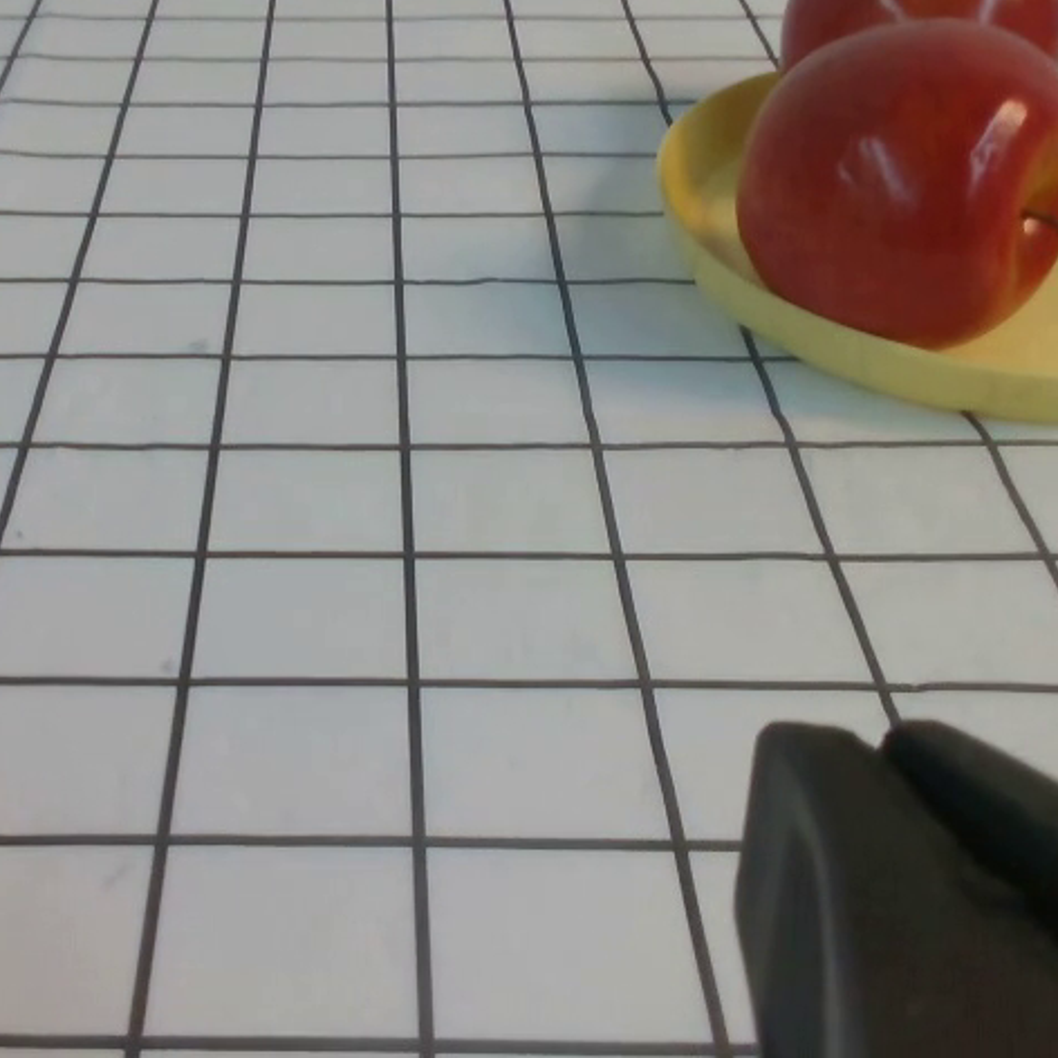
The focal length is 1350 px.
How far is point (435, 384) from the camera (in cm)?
36.3
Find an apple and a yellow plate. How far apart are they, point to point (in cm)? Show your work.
Apple: pixel (902, 162), depth ≈ 32.4 cm
Yellow plate: pixel (1007, 373), depth ≈ 33.0 cm
Offset across the image ≈ 5.7 cm
Depth offset = 33.0 - 32.4 = 0.6 cm
Distance = √(offset across the image² + depth offset²) = √(5.7² + 0.6²) = 5.7 cm
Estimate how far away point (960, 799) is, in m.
0.096
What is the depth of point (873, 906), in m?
0.083
